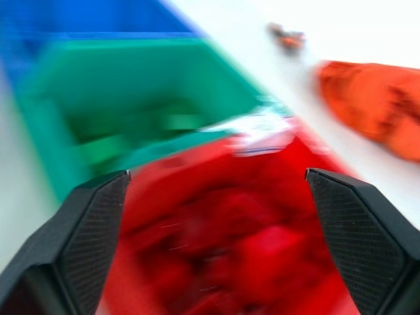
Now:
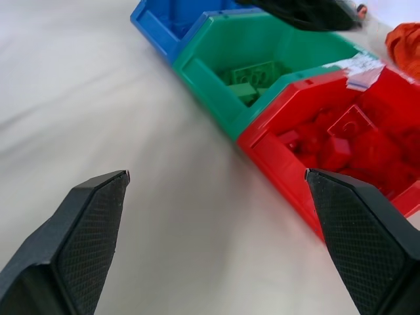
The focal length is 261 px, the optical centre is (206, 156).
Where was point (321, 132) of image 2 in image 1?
[205, 214]
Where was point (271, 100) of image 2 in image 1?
hidden
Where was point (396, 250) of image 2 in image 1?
on the gripper
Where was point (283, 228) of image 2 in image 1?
out of view
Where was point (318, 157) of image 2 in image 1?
[195, 252]
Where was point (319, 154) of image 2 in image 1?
[197, 248]
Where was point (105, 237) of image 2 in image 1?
on the gripper
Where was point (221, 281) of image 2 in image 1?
out of view
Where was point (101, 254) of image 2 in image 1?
on the gripper
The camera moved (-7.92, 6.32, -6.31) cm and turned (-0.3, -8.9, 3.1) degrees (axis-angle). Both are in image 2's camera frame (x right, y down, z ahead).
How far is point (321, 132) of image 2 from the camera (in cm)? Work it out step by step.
In image 1: (205, 214)
Lens distortion: small
Corrected for the turn = (205, 214) rotated by (0.3, 8.9, -3.1) degrees = (249, 212)
Shift in y = 212 - 132 = 80 px
Pixels from centre = 212 - 156 = 56 px
Depth = (focal length · move down - pixels from centre · move ahead) / shift = (261 · 6.32 - 56 · (-6.31)) / 80 = (1649.52 - (-353.36)) / 80 = 2002.88 / 80 = 25.0 cm
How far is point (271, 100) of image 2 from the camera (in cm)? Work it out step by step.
In image 1: hidden, so can't triangulate
Depth ≈ 21.9 cm
